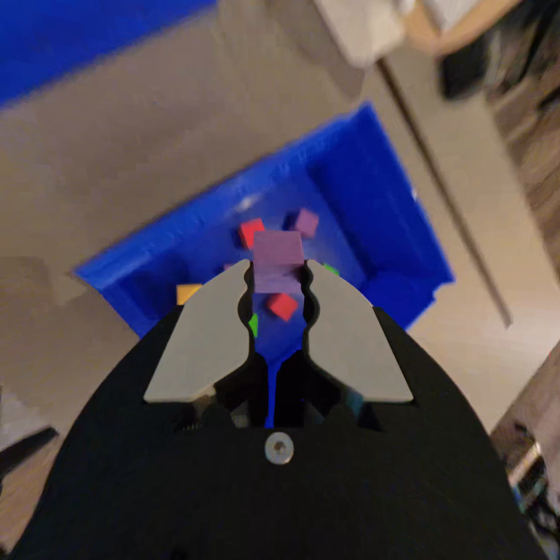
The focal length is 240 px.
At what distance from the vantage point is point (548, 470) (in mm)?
1803

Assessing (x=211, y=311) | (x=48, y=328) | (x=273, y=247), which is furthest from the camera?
(x=48, y=328)

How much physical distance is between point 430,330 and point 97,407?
1.479ft

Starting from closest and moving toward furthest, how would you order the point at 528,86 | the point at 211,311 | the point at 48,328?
1. the point at 211,311
2. the point at 48,328
3. the point at 528,86

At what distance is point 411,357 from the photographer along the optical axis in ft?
0.246

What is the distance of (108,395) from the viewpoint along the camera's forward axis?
6.3 centimetres

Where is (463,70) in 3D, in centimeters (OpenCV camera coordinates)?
(26.8, -30.6, 36.0)

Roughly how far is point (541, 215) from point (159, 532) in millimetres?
2422

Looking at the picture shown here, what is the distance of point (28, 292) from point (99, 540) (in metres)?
0.286

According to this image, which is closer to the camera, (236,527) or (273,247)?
(236,527)

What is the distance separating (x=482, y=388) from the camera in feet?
1.473

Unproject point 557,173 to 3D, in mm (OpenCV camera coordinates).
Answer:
(1891, -725, 1682)

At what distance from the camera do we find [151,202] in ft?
0.860

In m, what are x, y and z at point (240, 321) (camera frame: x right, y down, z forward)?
(-0.014, 0.015, 0.086)

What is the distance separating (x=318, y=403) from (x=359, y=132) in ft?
0.875

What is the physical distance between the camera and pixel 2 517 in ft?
2.685

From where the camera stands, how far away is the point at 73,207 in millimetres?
240

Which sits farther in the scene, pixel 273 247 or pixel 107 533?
pixel 273 247

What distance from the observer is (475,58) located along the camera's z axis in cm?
34.6

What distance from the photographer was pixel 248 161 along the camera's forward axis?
29.5 cm

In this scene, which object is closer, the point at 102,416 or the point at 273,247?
the point at 102,416

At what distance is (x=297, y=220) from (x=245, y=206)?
0.065m

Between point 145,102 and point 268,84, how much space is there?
14.5 cm
